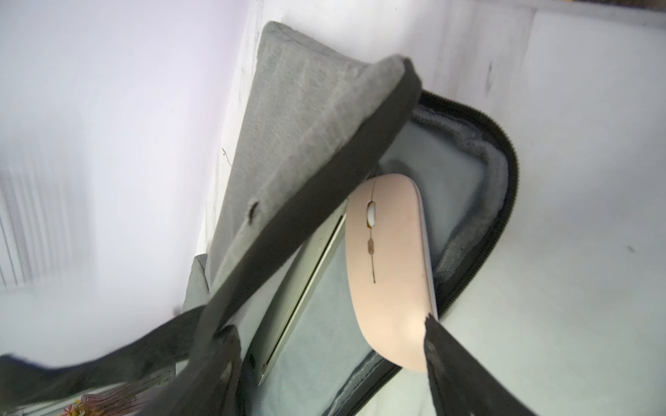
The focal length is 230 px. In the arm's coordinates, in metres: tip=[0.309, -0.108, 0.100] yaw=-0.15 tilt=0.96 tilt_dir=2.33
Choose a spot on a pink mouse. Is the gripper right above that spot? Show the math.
Pink mouse: pixel (391, 267)
Where the gripper would land: (401, 307)
Error right in the image ≈ -0.005 m
Error up in the image ≈ 0.020 m
Image right, in the arm's axes = (cos(yaw), sin(yaw)) = (cos(-0.15), sin(-0.15)) = (0.989, -0.149)
Image up, in the arm's axes = (-sin(yaw), cos(yaw)) = (0.149, 0.989)
Move = error right · image right + error up · image up = -0.005 · (0.989, -0.149) + 0.020 · (0.149, 0.989) = (-0.002, 0.021) m
New position = tip + move = (0.309, -0.108) + (-0.002, 0.021) = (0.307, -0.087) m
Length of the move = √((-0.002)² + 0.021²) = 0.021 m
Lined up (within 0.02 m)? 0.021 ≥ 0.02, so no
